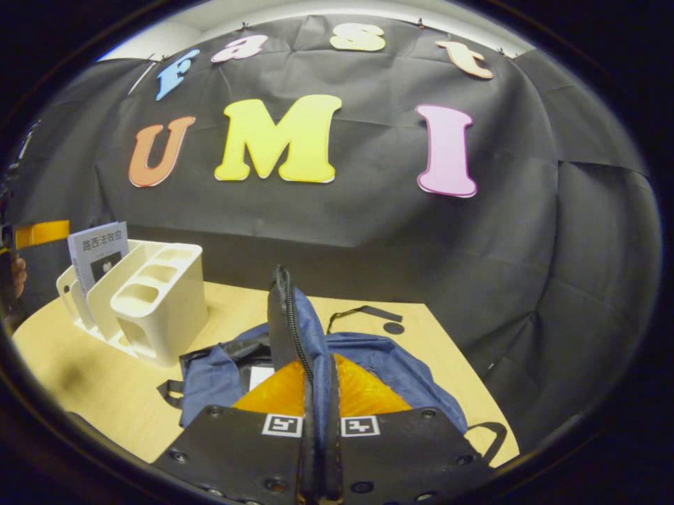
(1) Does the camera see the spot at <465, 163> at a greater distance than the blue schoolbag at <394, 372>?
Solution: yes
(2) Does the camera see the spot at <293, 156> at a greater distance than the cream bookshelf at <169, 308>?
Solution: yes
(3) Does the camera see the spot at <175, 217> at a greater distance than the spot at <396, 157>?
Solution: yes
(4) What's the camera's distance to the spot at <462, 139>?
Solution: The distance between the lens and the spot at <462, 139> is 19.0 inches.
